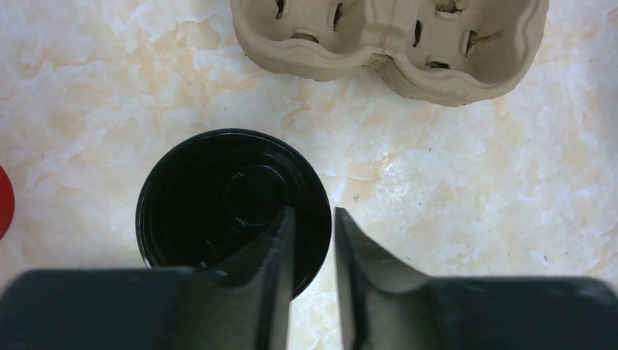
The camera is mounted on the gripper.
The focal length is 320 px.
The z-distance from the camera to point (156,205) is 14.9cm.
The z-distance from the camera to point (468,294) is 3.2cm.
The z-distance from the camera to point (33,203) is 26.8cm.
